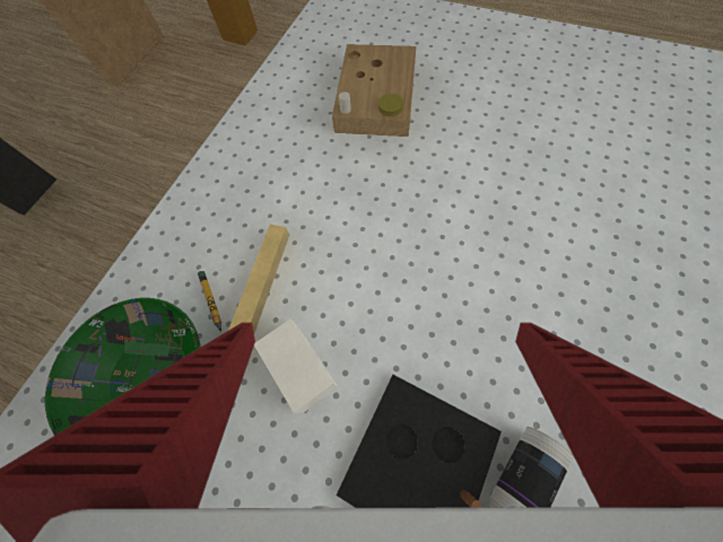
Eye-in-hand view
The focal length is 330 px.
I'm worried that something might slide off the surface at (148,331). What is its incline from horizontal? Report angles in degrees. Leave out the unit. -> 43
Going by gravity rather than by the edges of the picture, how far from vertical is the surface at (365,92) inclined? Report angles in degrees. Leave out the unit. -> 90
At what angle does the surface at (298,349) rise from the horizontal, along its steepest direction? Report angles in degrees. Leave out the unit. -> 0
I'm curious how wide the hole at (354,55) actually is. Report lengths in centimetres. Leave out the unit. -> 2
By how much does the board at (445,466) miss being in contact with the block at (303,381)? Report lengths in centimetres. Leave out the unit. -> 5
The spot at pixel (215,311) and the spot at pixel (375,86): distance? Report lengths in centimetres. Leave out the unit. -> 40
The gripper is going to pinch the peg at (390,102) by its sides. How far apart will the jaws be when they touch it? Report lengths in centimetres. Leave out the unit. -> 4
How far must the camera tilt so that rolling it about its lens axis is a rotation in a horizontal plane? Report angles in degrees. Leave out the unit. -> 23
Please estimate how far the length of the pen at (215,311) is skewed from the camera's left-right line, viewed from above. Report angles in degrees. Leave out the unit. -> 63
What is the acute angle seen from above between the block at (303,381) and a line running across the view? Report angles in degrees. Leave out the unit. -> 54
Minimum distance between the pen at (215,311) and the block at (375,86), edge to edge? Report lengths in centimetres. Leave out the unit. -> 28
